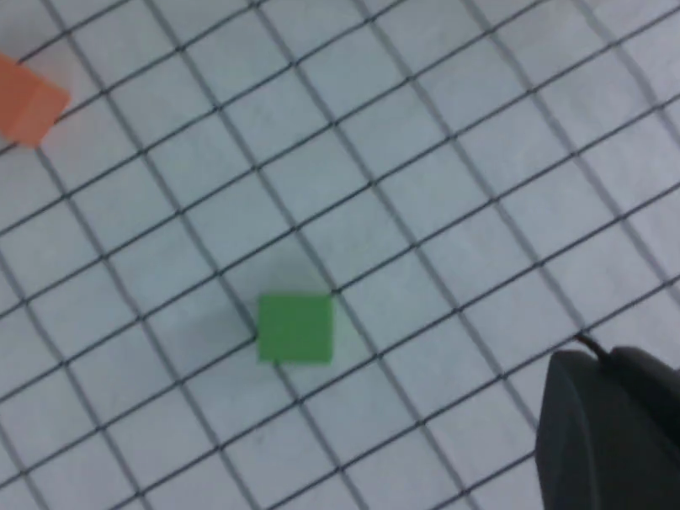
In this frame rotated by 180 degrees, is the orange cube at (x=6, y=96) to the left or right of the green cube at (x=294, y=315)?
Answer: right
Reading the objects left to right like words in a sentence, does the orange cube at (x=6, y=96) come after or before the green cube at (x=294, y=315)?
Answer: before
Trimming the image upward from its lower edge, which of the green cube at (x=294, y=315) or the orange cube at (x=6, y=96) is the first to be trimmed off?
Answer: the green cube
